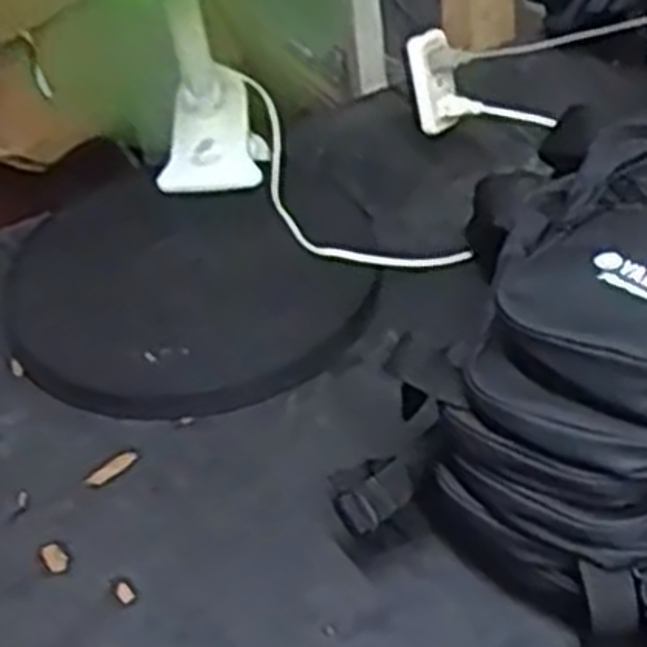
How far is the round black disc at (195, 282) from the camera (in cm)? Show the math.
Edges: (6, 277), (362, 330)
True size ~ 27.7 cm
Size in the image = sqrt((362 - 6)**2 + (330 - 277)**2) = 360 px
Focal length ~ 1110 px
Distance = focal length * true size / size in the image = 1110 * 27.7 / 360 = 85.4 cm
